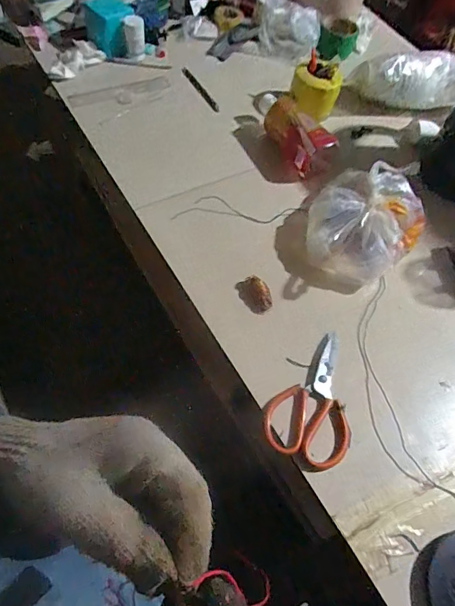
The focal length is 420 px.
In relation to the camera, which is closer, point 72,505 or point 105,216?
point 72,505

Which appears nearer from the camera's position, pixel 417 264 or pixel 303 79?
pixel 417 264

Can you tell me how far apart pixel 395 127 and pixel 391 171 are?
269mm

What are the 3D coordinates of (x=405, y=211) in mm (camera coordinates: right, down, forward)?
(256, -126, 672)

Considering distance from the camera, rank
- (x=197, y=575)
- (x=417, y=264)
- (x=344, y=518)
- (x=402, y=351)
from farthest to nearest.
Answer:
(x=417, y=264)
(x=402, y=351)
(x=344, y=518)
(x=197, y=575)

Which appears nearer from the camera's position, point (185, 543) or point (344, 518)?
point (185, 543)

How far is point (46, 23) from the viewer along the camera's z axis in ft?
3.088

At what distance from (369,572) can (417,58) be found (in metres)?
0.860

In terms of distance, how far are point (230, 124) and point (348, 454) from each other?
645mm

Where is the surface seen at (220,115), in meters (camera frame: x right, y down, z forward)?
(-0.020, -0.349, 0.875)

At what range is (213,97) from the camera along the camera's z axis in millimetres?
894

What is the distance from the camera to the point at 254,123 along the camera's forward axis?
2.838 feet

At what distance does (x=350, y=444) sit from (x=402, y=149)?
0.594m

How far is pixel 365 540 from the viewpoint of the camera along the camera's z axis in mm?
463

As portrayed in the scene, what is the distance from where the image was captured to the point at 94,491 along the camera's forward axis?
19.4 cm

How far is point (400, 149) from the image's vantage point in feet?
2.864

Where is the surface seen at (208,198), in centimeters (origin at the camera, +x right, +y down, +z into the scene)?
(-3.7, -16.7, 73.5)

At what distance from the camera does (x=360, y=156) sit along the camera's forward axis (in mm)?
874

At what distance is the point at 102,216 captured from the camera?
40.54 inches

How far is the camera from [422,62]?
87.3 centimetres

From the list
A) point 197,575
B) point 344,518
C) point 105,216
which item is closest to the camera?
point 197,575

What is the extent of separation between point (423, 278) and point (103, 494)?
634 millimetres

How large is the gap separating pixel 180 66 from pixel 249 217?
1.370 ft
